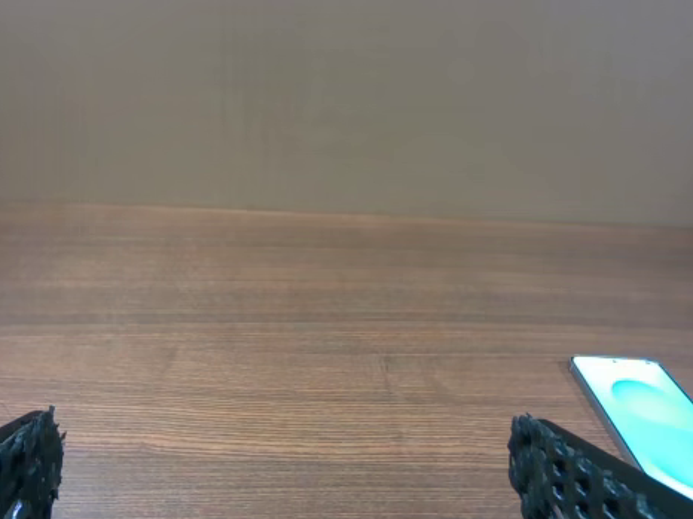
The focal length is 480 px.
Question: Would you say the phone is less than 73 centimetres from the gripper's fingertips? (Y/N)
Answer: Y

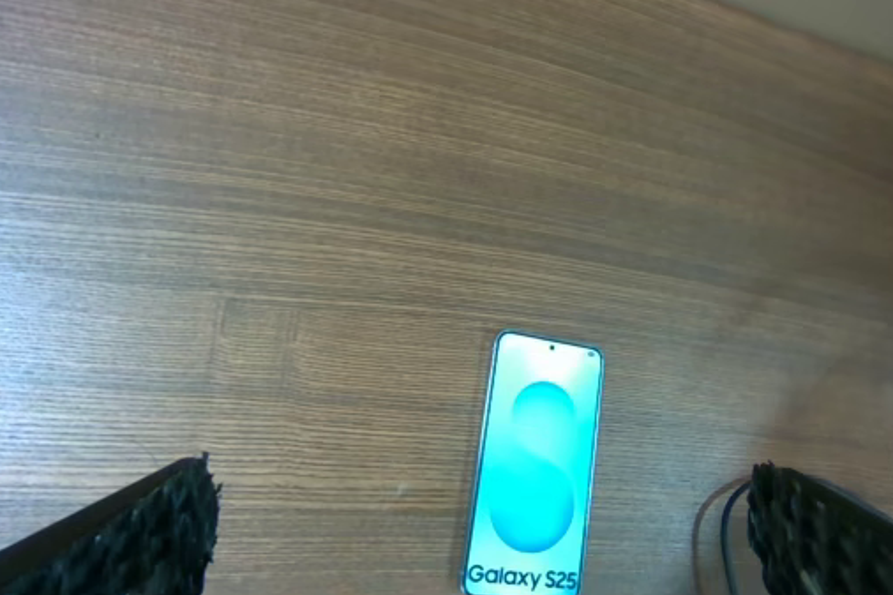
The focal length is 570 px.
Question: Would you say the phone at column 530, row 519 is less than 50 centimetres from the gripper's fingertips? (Y/N)
Answer: Y

